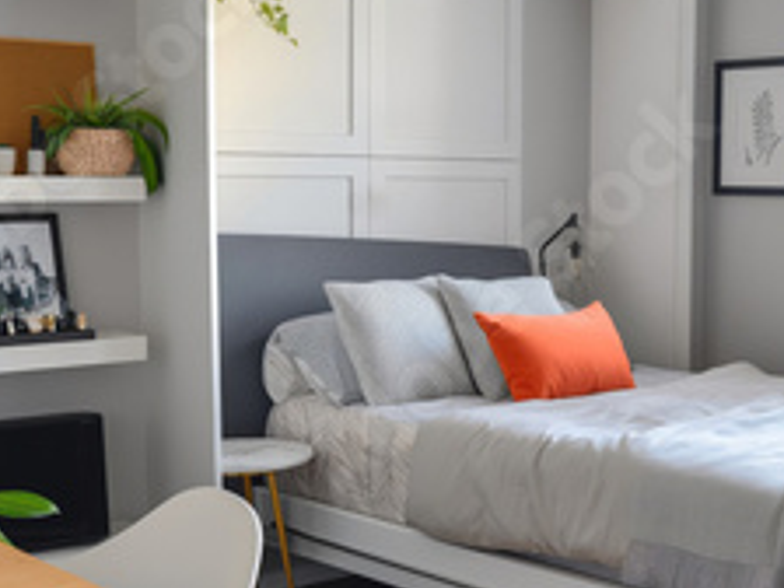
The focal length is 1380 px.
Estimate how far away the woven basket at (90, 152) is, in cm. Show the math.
Endpoints: (54, 155), (135, 155)
True size: about 22.5 cm
Size in pixels = 135 - 54 = 81 px
Depth = focal length * true size / size in pixels = 1380 * 22.5 / 81 = 383.3 cm
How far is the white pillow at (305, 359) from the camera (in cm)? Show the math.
Endpoints: (261, 380), (357, 380)
True size: about 30.0 cm
Size in pixels = 357 - 261 = 96 px
Depth = focal length * true size / size in pixels = 1380 * 30.0 / 96 = 431.2 cm
